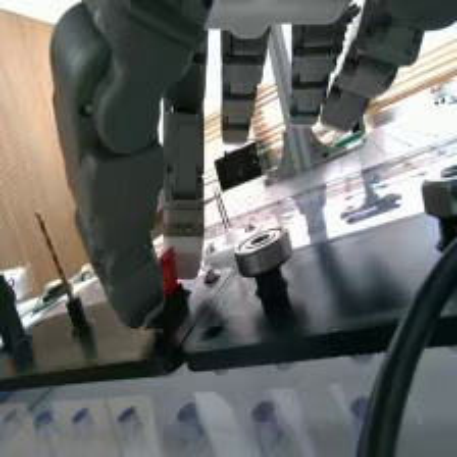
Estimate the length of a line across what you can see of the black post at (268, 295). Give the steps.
Real size ≈ 1.1 cm
Opposite edges: (258, 297), (286, 292)
Size in pixels = √((286 − 258)² + (297 − 292)²) = 28 px
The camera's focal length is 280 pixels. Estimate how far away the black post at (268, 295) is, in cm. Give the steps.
Distance = focal length × real size ÷ size in pixels = 280 × 1.1 ÷ 28 = 11.0 cm
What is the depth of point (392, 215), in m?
0.154
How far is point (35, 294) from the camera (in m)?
2.217
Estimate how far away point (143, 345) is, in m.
0.118
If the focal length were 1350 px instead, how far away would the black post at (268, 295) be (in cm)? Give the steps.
Distance = focal length × real size ÷ size in pixels = 1350 × 1.1 ÷ 28 = 53.0 cm
